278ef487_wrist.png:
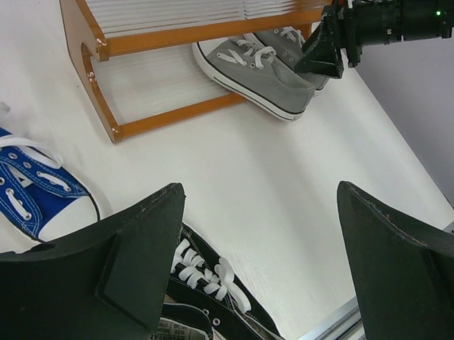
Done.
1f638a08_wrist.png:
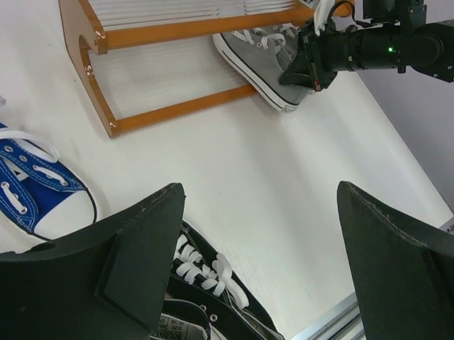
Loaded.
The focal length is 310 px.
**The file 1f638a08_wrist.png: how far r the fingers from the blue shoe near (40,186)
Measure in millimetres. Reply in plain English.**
336 millimeters, roughly.

